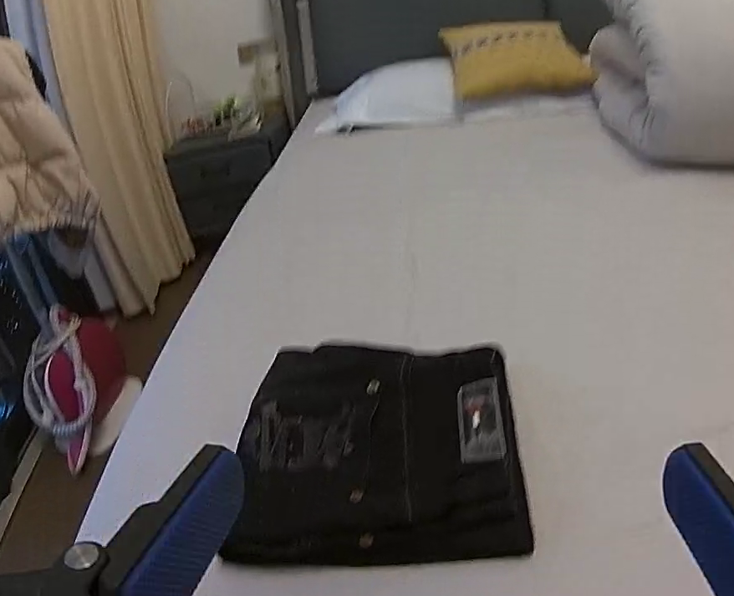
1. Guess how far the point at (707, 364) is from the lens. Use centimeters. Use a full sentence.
The depth of the point at (707, 364) is 47.7 centimeters.
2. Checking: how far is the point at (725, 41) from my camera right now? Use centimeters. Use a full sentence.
In camera coordinates, the point at (725, 41) has a depth of 80.6 centimeters.
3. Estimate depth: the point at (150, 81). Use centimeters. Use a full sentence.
From where the picture was taken, the point at (150, 81) is about 206.4 centimeters away.
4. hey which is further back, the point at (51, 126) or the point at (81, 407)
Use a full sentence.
Between the point at (51, 126) and the point at (81, 407), the one lying at greater depth is the point at (81, 407).
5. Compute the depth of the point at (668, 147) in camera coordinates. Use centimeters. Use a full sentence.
From where the picture was taken, the point at (668, 147) is about 95.8 centimeters away.
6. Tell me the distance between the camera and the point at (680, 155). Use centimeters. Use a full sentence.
The depth of the point at (680, 155) is 95.9 centimeters.
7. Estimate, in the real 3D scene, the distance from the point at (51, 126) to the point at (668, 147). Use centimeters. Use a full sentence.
The direct distance between the point at (51, 126) and the point at (668, 147) works out to 147.1 centimeters.
